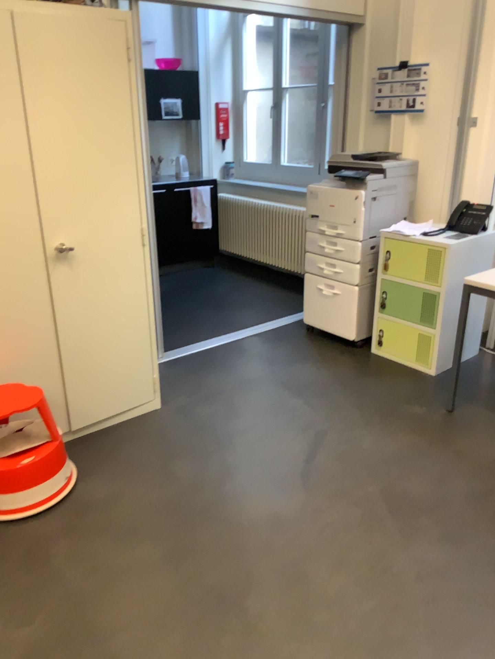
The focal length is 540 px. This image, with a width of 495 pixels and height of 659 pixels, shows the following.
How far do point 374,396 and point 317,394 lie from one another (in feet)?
1.04

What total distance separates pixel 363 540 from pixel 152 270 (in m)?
1.59

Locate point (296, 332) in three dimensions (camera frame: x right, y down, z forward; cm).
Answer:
(37, 7, 398)

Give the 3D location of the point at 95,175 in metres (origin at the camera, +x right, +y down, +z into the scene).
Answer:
(-0.66, -0.64, 2.38)

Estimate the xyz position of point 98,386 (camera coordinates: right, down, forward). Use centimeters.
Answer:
(-73, 32, 268)

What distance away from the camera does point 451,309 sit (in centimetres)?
313

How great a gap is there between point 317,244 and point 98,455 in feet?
6.71

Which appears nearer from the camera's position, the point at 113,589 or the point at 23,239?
the point at 113,589

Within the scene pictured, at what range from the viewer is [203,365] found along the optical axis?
136 inches

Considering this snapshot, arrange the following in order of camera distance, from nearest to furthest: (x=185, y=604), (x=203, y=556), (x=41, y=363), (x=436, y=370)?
(x=185, y=604)
(x=203, y=556)
(x=41, y=363)
(x=436, y=370)

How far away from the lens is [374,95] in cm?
381

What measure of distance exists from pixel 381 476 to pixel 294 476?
0.38 metres

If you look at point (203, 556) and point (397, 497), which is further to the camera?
point (397, 497)

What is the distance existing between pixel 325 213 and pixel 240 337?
1038 millimetres

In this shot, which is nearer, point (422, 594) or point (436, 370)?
point (422, 594)

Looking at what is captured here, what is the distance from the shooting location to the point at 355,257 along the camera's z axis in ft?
11.4

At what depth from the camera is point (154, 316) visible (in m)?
2.85

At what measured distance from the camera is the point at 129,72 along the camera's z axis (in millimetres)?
2350

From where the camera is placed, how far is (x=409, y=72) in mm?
3523

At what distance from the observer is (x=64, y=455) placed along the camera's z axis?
8.10ft

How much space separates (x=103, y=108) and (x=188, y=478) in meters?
1.63

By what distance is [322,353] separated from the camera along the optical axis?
3631mm

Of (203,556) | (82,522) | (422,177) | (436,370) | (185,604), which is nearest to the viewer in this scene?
(185,604)
